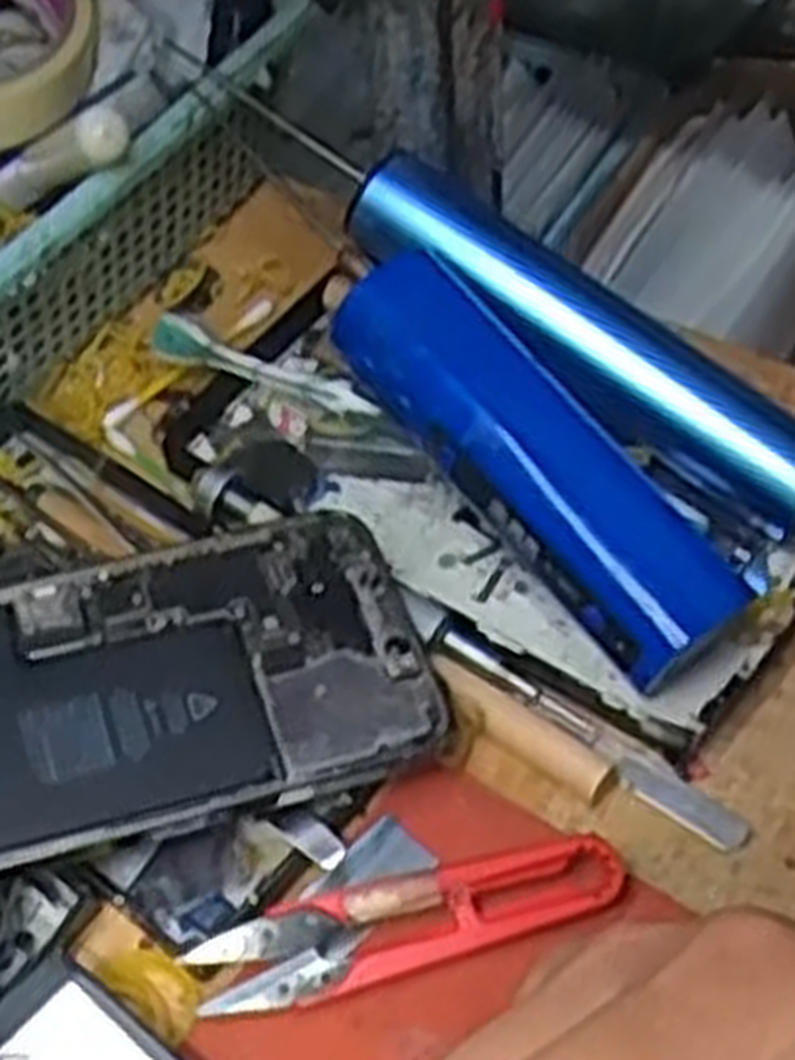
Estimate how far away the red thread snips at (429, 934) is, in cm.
35.7
